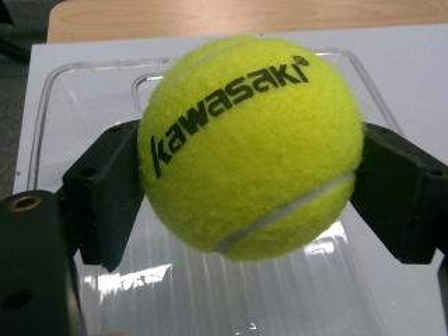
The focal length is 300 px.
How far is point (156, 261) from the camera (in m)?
0.17
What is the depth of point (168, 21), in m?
0.32
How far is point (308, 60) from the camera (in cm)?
6.8
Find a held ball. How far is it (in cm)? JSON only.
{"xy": [251, 147], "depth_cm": 6.0}
